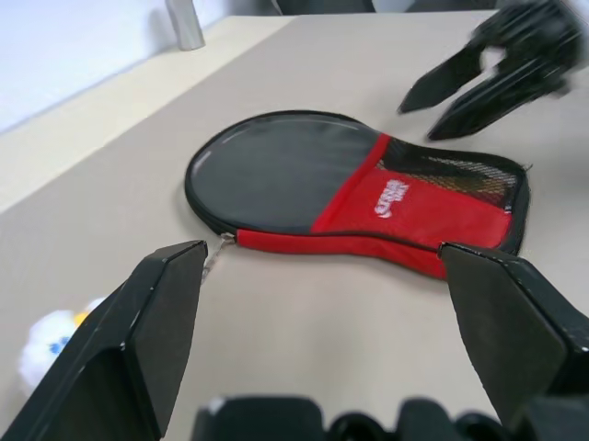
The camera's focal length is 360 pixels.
Compute the depth of the surface at x=147, y=283 in camera coordinates. Measure in cm.
Answer: 7.0 centimeters
The surface at x=467, y=132 — depth in cm?
Answer: 27.6 centimeters
What's the z-distance of the surface at x=422, y=206 from the camera in cm?
Answer: 26.6 centimeters
